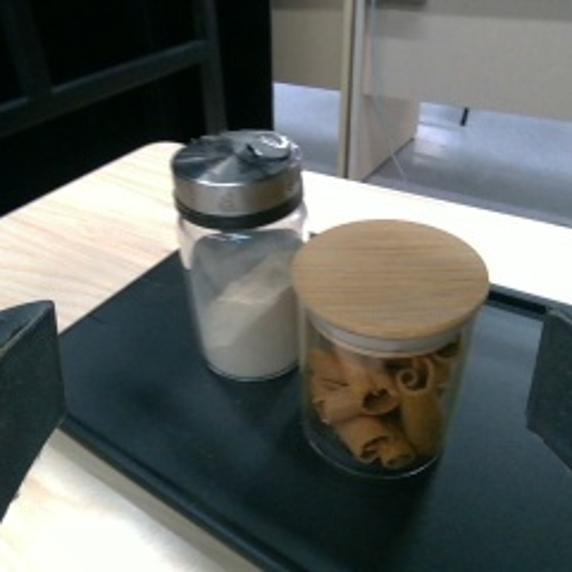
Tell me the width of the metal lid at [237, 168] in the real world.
4.8 cm
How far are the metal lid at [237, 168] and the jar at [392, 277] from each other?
7.2 cm
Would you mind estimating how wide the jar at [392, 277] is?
5.6 cm
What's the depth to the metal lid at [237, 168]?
20.0 cm
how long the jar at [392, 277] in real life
10.0 cm
